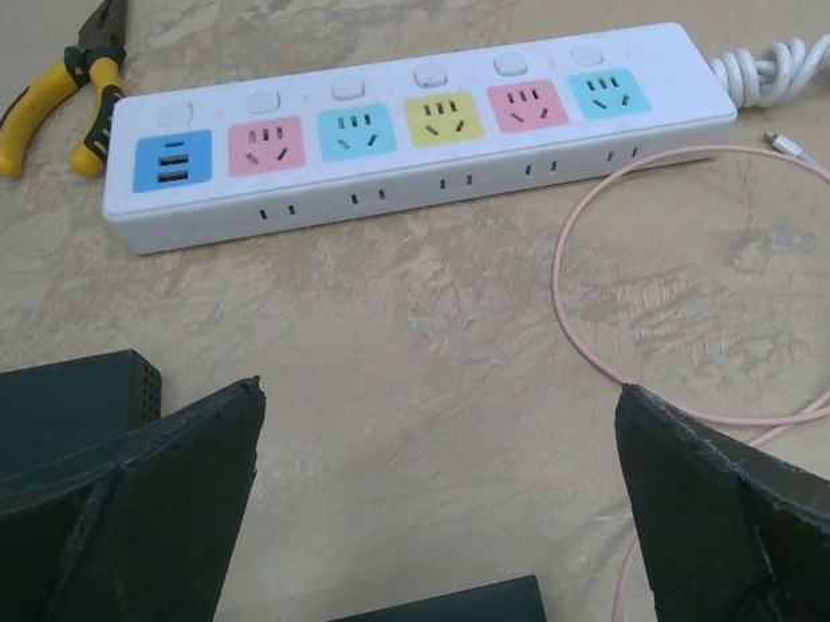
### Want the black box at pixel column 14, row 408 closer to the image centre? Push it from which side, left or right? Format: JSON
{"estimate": "left"}

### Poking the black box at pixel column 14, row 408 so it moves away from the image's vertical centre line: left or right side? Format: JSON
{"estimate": "right"}

